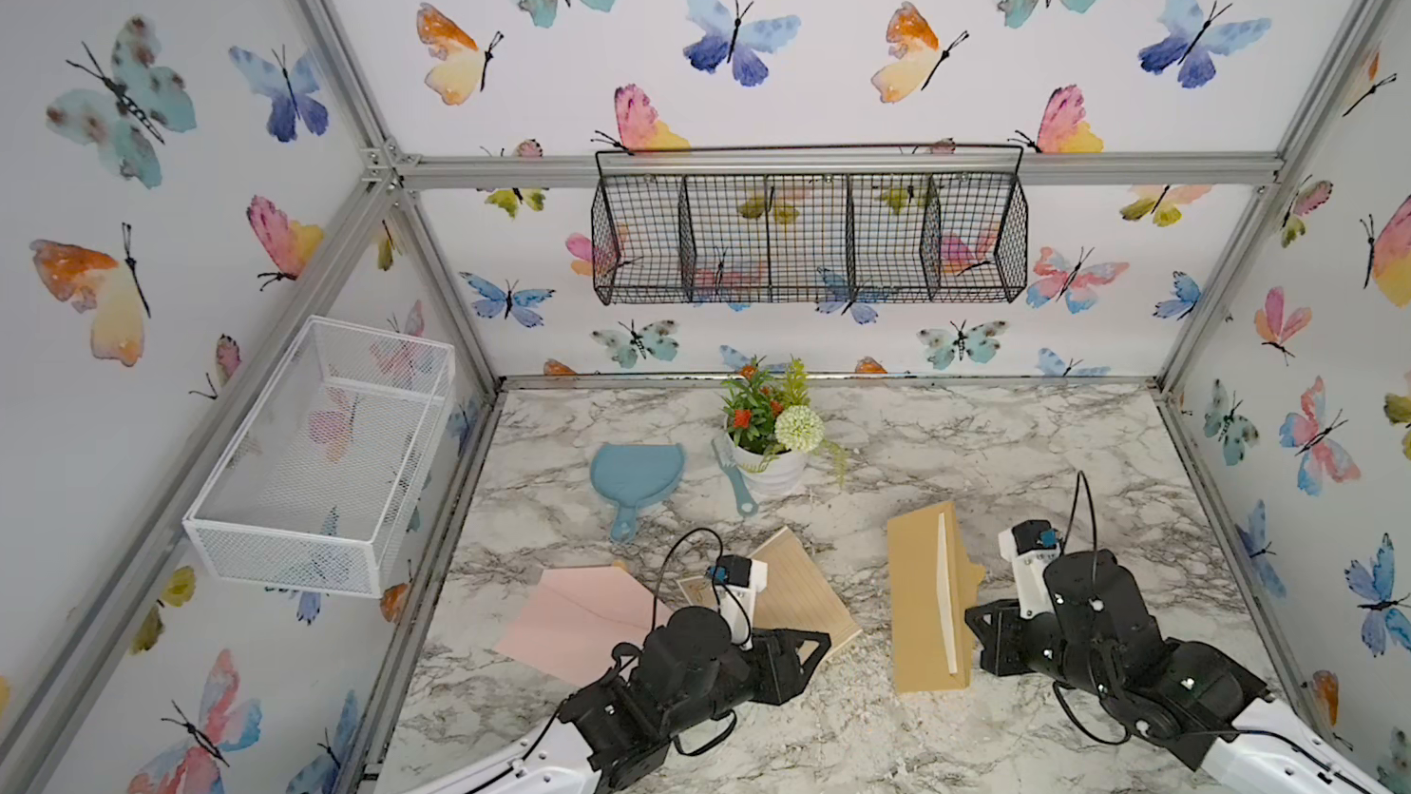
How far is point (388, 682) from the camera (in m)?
0.956
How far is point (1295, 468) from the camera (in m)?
0.961
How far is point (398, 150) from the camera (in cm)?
94.4
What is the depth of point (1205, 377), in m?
1.187
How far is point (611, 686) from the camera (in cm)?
63.9
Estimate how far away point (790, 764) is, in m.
0.841
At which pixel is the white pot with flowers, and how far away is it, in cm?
(771, 426), 96.9 cm
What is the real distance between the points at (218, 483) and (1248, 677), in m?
0.849
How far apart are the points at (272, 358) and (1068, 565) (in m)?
0.779
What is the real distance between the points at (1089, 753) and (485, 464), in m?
0.951
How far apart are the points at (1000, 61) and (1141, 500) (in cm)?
64.8
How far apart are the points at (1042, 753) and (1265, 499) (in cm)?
52.2
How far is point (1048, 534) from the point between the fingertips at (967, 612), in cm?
14.4
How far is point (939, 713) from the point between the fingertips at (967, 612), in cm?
17.5
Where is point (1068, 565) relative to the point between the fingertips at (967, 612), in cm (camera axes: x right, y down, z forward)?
4.4, -7.9, -17.2
